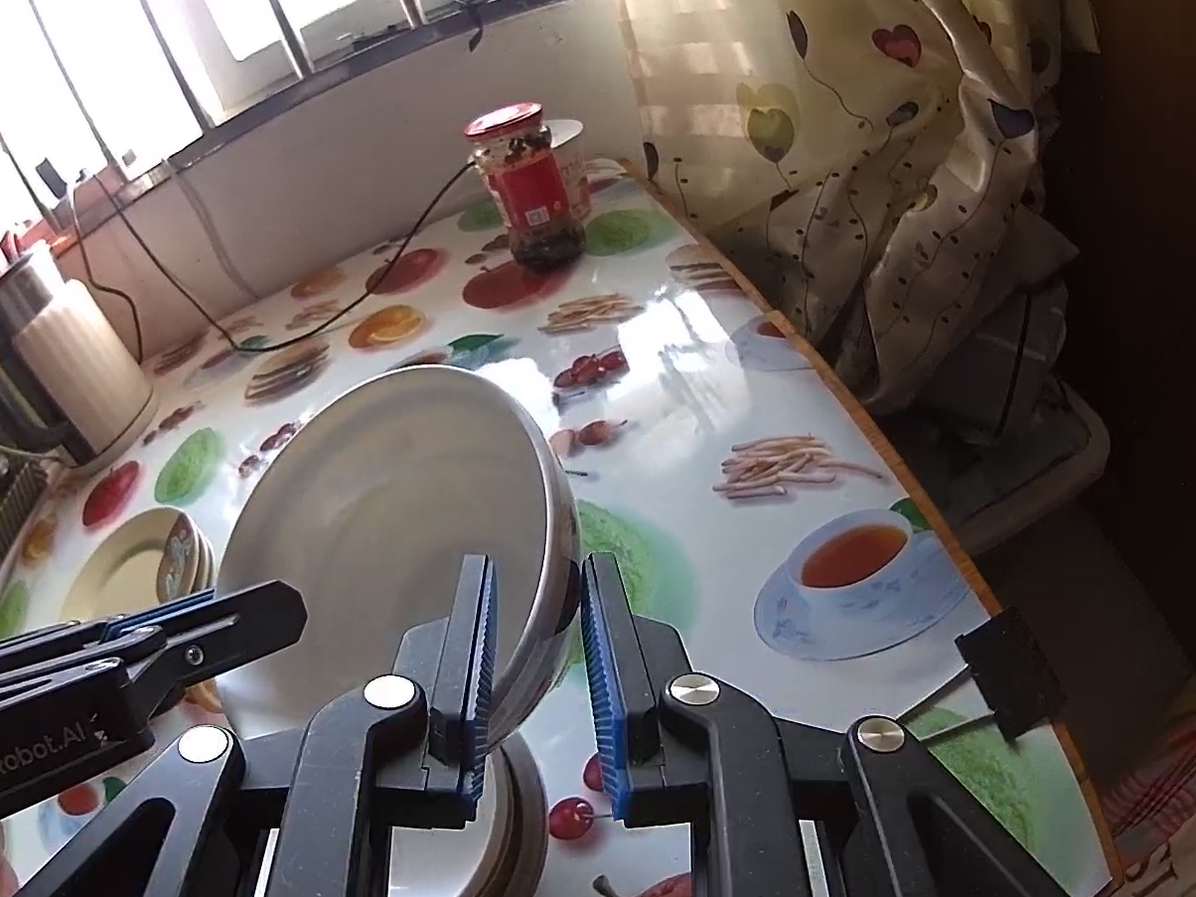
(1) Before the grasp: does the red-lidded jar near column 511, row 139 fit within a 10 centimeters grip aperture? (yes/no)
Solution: Yes
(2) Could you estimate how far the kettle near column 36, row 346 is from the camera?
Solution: 45.9 centimeters
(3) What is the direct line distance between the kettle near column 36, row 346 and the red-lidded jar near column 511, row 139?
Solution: 49.8 centimeters
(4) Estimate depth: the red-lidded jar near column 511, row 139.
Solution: 43.8 centimeters
